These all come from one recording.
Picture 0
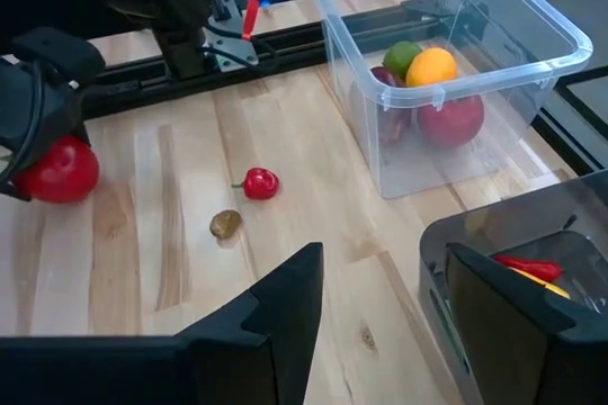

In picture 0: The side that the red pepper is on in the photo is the right.
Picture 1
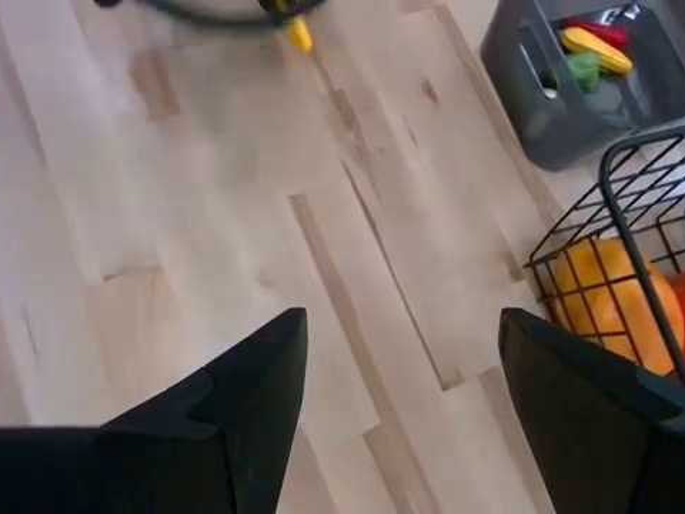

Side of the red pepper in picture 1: right.
